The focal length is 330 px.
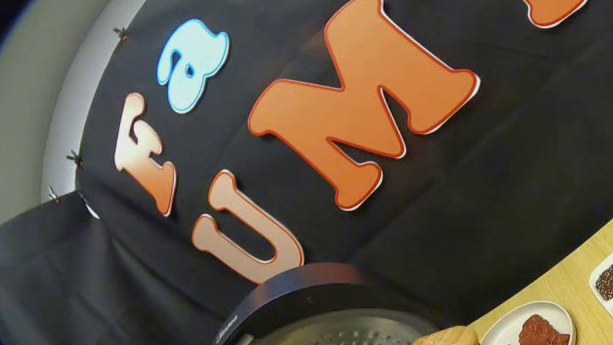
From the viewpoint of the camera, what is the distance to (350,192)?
24.05 inches

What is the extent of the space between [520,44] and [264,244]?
0.72m

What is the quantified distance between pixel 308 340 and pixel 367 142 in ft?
1.39

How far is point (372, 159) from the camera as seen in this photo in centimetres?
57.4

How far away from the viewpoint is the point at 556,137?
420mm

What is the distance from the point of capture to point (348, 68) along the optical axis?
546mm

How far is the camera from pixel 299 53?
0.58 metres

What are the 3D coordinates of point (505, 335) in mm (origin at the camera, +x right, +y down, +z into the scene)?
(325, 332, 406)

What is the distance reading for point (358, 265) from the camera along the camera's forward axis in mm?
659

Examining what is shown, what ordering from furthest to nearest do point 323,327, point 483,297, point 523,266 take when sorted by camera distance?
point 483,297 → point 523,266 → point 323,327

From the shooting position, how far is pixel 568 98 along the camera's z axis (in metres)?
0.39

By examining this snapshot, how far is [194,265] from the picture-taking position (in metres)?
0.90

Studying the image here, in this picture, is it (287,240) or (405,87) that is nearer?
(405,87)

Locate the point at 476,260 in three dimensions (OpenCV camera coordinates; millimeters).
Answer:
(332, 203, 544)

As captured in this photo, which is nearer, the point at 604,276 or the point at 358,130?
the point at 604,276

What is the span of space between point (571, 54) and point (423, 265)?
0.56 m

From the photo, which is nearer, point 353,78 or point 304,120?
point 353,78

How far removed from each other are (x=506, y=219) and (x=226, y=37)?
73.2 cm

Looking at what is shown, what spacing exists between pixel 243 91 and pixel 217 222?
36.3cm

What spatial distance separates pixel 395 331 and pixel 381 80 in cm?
45.7

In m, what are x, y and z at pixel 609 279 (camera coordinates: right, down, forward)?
(0.434, 0.182, 0.281)

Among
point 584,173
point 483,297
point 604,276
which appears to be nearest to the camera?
point 604,276

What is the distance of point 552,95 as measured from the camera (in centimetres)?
40.6
